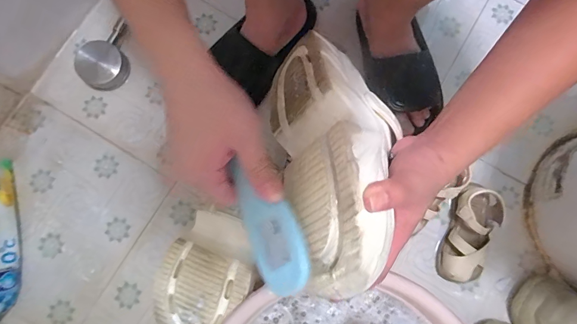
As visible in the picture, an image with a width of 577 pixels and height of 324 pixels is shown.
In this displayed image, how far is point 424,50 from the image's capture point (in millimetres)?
559

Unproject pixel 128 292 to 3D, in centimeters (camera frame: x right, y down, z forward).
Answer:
(-25.3, 20.7, 55.5)

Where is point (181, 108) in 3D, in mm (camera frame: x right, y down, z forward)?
(-91, -45, 298)

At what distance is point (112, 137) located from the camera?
1.938ft

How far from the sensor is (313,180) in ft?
0.964

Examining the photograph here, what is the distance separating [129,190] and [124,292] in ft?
0.525

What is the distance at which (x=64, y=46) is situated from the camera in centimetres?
60.7

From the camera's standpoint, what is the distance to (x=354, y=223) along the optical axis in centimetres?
25.4

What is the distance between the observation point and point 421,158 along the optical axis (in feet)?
1.010

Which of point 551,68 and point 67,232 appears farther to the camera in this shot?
point 67,232

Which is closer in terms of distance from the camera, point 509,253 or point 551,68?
point 551,68

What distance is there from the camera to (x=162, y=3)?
298 millimetres

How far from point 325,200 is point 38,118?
1.817 ft

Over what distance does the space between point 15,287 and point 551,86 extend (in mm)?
722

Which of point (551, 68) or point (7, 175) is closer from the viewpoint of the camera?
point (551, 68)

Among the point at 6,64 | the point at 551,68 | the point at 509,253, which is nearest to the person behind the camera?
the point at 551,68

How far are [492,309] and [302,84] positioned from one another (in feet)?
1.586

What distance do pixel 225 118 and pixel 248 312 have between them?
0.835ft

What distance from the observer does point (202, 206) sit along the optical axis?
48.0cm

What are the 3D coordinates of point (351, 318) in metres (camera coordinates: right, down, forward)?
(0.083, 0.204, 0.457)

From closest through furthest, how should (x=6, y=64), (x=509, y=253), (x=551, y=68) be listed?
1. (x=551, y=68)
2. (x=6, y=64)
3. (x=509, y=253)

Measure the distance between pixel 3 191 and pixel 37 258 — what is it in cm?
11.7

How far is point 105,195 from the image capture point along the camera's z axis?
1.881 feet
